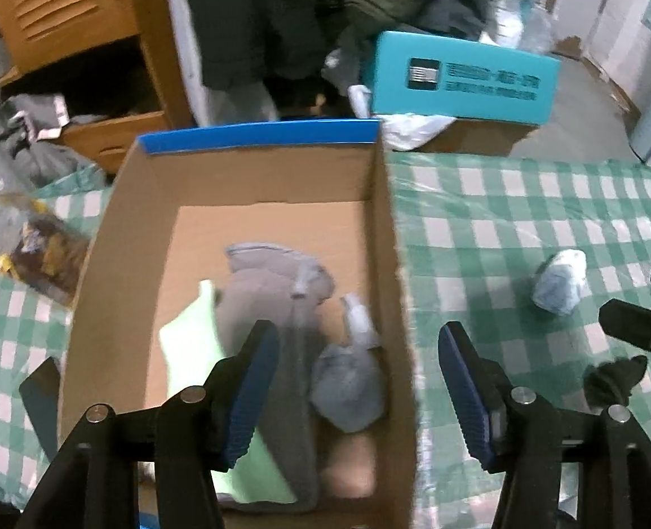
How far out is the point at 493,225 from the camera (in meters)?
0.357

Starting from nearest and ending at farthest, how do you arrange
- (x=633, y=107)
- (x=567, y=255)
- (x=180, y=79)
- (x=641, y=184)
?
(x=567, y=255)
(x=641, y=184)
(x=180, y=79)
(x=633, y=107)

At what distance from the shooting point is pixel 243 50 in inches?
18.05

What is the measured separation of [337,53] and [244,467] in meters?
0.638

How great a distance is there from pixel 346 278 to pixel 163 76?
0.625 meters

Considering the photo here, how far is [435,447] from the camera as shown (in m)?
0.247

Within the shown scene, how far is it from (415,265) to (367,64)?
0.368 m

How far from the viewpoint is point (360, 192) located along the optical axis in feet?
1.121

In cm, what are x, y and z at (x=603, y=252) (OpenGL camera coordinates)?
(36.2, 0.8, -34.4)

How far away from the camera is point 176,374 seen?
0.234 metres

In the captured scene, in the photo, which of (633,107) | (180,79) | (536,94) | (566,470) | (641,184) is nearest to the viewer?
(566,470)

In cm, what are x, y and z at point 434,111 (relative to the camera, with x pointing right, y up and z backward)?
(17.5, 24.7, -50.1)

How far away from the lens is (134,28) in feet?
1.545

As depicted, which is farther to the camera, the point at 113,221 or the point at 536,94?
the point at 536,94

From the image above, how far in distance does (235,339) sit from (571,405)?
12.56 inches

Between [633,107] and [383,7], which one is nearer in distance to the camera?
[383,7]

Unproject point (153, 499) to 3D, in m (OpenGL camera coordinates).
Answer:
(-0.139, -0.187, -0.201)

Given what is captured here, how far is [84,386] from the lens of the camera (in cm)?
19.9

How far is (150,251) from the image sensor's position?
31.1 centimetres

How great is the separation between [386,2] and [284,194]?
12.56 inches

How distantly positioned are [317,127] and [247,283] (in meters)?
0.134

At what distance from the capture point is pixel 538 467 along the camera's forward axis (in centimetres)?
5.0
